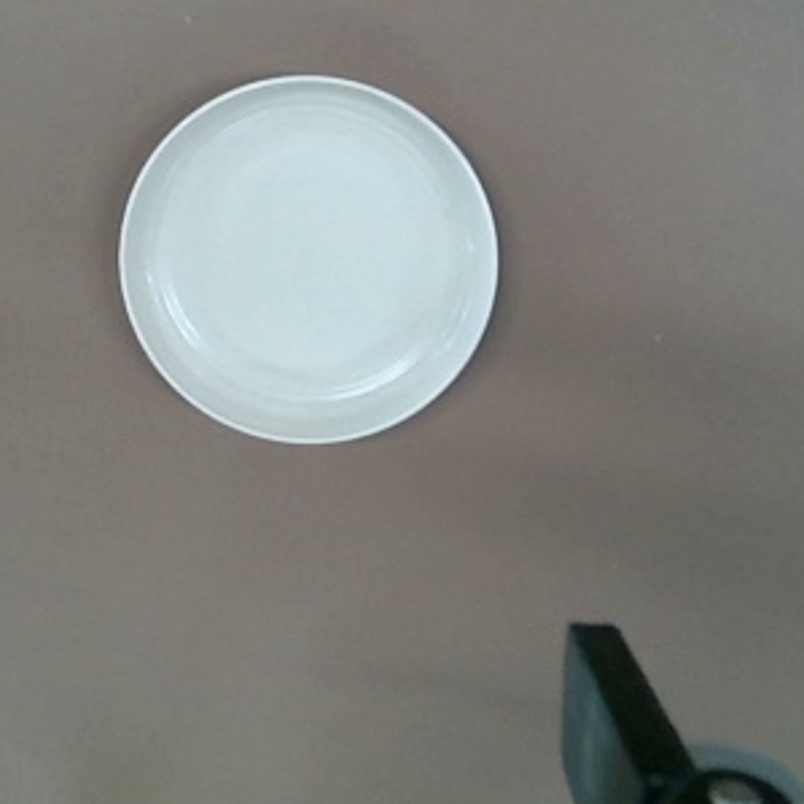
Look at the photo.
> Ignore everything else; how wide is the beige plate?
19.9 centimetres
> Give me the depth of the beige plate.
56.6 centimetres
